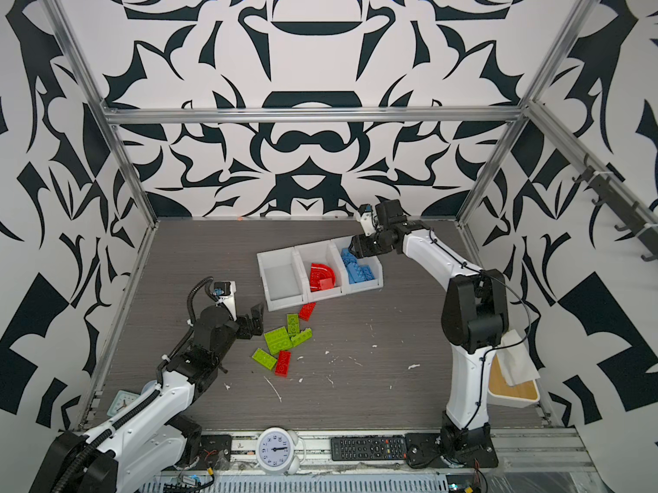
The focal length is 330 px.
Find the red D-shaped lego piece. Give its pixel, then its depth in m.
(321, 277), 1.038 m
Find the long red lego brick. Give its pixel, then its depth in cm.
(305, 312), 97.9 cm
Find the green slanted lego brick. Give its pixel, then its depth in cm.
(305, 336), 92.9 cm
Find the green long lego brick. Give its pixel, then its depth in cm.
(293, 319), 94.8 cm
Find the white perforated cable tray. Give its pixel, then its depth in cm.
(397, 482), 72.3 cm
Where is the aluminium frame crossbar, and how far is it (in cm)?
(101, 115), 93.7 cm
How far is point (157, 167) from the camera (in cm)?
111.2
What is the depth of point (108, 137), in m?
0.99
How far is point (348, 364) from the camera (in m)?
0.90
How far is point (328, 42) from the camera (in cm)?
82.6
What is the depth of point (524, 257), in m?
0.96
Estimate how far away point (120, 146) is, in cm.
102.7
